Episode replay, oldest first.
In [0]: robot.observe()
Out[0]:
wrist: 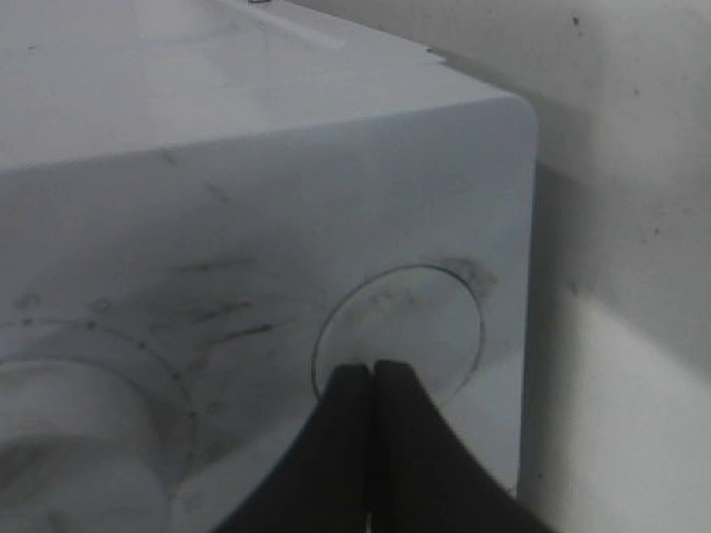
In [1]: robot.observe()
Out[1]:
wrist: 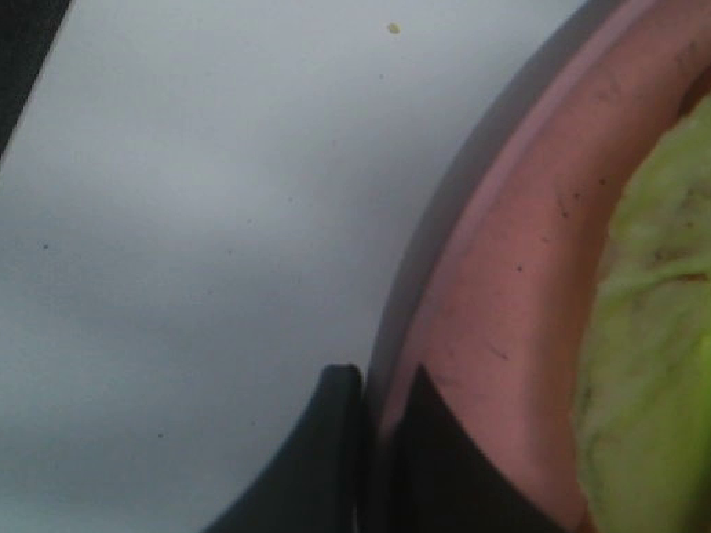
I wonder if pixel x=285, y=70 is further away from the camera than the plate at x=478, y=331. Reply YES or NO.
YES

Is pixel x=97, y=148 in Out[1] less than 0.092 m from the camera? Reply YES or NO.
NO

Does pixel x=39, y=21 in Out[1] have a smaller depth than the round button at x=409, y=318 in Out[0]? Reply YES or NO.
NO

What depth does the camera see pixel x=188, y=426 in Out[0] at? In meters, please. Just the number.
0.120

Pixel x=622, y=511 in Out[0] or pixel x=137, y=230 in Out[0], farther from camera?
pixel x=622, y=511 in Out[0]

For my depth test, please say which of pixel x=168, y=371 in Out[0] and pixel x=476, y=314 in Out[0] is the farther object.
pixel x=476, y=314 in Out[0]

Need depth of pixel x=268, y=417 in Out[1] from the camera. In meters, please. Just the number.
0.254

